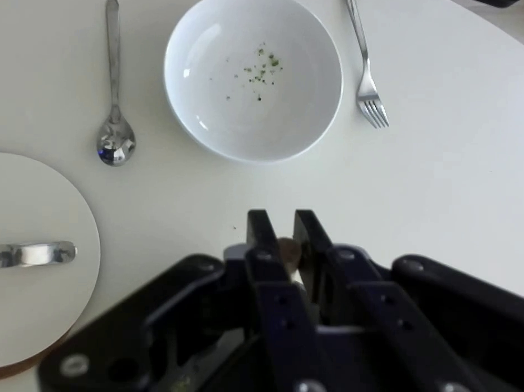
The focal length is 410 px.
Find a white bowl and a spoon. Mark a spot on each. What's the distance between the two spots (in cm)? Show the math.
White bowl: at (253, 100), depth ≈ 44.4 cm
Spoon: at (117, 138), depth ≈ 40.8 cm
Gap across the image ≈ 14.8 cm
Depth gap = 44.4 - 40.8 = 3.6 cm
Distance = √(gap across the image² + depth gap²) = √(14.8² + 3.6²) = 15.2 cm
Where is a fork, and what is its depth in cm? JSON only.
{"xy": [367, 95], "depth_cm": 46.6}
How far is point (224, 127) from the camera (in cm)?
43.6
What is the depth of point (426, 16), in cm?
48.8
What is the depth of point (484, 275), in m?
0.471
